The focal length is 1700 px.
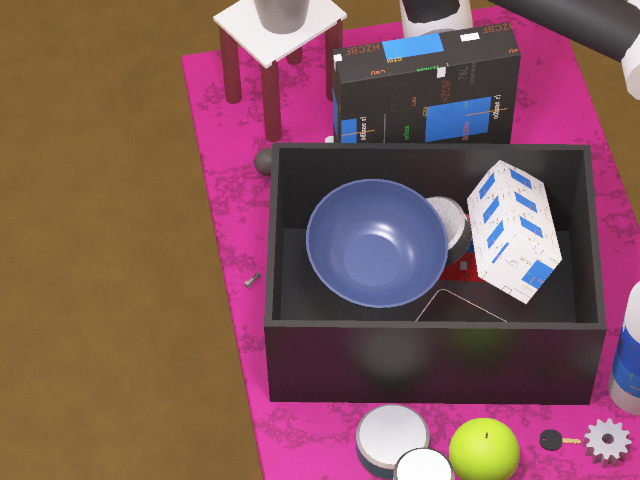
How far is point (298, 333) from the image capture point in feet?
6.234

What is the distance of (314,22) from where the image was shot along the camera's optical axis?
2157 millimetres

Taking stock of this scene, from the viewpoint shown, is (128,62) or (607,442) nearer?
(607,442)

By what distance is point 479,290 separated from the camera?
6.928ft

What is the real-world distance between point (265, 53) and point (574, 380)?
560 mm

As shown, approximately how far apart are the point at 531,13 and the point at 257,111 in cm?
43.3

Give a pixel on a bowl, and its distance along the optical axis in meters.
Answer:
(376, 243), 2.001 meters

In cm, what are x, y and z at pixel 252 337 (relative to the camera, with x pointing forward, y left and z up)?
(208.1, 8.3, -11.9)

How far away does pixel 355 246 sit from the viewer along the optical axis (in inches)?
78.61

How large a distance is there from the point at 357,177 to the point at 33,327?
1253 millimetres

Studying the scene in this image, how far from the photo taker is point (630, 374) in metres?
1.950

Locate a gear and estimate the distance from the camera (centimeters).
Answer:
[608, 436], 197.9 centimeters

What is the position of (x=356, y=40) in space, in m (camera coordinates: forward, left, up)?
(2.354, -0.051, 0.276)

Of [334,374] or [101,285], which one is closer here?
[334,374]

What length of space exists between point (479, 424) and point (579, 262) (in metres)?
0.258

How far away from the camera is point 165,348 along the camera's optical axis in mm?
3133

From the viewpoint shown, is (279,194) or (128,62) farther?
(128,62)

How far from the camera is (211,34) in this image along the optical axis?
357.1 centimetres

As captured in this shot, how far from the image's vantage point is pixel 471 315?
2.081 meters
